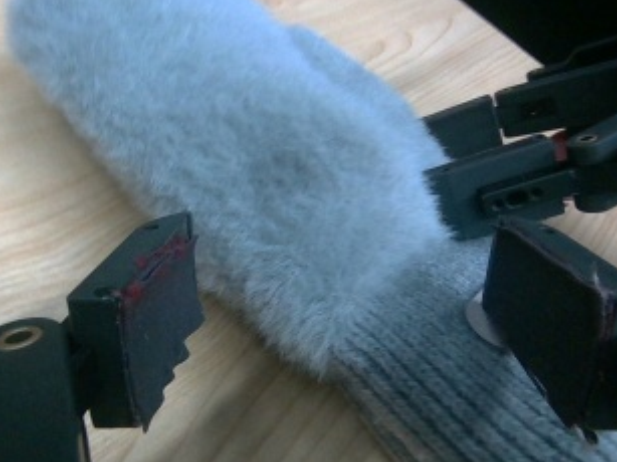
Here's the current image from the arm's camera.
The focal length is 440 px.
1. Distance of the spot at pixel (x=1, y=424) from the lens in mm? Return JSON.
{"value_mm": 47}
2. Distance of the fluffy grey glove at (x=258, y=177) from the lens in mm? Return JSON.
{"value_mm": 97}
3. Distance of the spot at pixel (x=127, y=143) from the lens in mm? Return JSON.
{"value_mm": 100}
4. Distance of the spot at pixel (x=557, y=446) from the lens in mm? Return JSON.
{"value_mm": 88}
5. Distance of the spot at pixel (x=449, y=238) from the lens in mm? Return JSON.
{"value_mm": 121}
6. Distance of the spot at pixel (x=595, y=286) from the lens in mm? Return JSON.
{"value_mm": 67}
